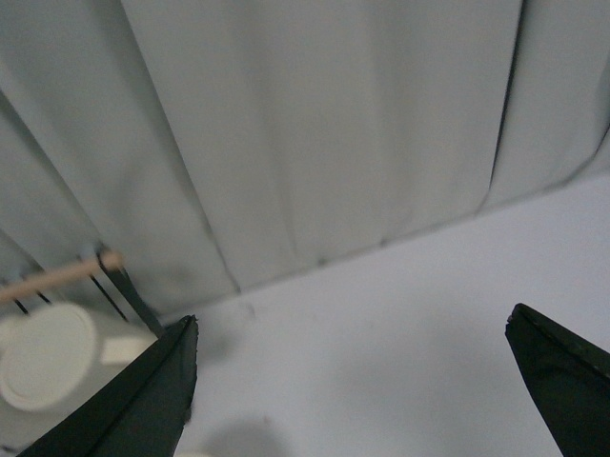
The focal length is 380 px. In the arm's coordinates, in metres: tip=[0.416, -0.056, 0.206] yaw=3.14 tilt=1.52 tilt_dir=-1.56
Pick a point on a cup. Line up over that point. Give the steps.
Cup: pixel (64, 351)
Spot straight below the gripper: below the picture
Offset right in the picture ≈ -0.214 m
Offset up in the picture ≈ 0.113 m
Picture right, in the arm's axes = (cos(yaw), sin(yaw)) = (cos(3.14), sin(3.14)) = (-1.000, 0.002)
Picture up, in the arm's axes = (-sin(yaw), cos(yaw)) = (-0.002, -1.000)
Move = offset right × picture right + offset up × picture up = -0.214 × (-1.000, 0.002) + 0.113 × (-0.002, -1.000) = (0.214, -0.113) m
Target = tip + move = (0.416, -0.056) + (0.214, -0.113) = (0.630, -0.169) m
Length of the move = √(0.214² + (-0.113)²) = 0.242 m
Lined up before moving (within 0.02 m)? 0.242 ≥ 0.02, so no
